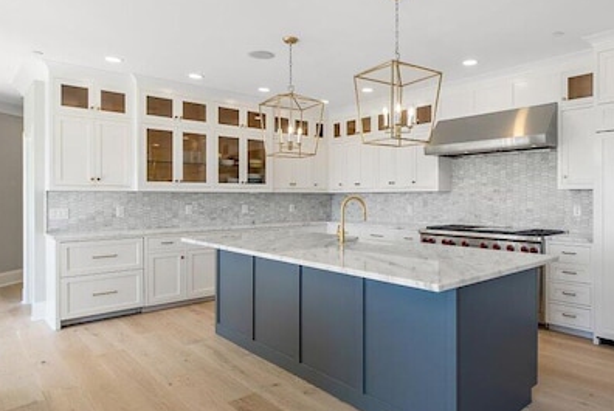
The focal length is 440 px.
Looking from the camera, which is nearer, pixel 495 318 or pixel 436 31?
pixel 495 318

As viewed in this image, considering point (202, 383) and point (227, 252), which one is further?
point (227, 252)

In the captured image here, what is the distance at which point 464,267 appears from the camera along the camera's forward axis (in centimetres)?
213

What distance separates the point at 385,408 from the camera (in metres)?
2.38

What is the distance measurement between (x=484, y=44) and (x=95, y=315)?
15.0ft

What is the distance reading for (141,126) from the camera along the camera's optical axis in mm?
5203

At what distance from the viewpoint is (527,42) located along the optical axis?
11.7 ft

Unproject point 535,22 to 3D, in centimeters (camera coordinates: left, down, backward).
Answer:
(-174, -139, -314)

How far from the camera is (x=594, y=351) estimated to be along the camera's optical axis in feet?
10.6

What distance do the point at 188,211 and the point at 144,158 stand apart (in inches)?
36.8

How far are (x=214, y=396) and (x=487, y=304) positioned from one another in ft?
5.94

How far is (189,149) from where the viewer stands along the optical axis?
5.49 meters

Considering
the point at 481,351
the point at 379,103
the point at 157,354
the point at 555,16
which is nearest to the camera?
the point at 481,351

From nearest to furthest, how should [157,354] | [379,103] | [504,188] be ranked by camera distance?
[157,354], [504,188], [379,103]

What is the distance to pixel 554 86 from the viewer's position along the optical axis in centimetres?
393

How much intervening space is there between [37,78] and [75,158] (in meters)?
0.94

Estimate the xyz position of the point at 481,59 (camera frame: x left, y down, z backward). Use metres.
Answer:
(-1.69, -1.40, -4.05)

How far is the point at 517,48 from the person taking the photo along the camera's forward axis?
3718mm

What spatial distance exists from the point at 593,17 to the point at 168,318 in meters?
4.72

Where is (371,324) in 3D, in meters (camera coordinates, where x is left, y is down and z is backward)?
(-0.37, 0.68, -2.46)

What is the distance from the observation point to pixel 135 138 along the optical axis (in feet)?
17.0

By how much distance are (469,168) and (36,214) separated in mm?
4705

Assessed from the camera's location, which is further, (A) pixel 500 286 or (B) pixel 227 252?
(B) pixel 227 252
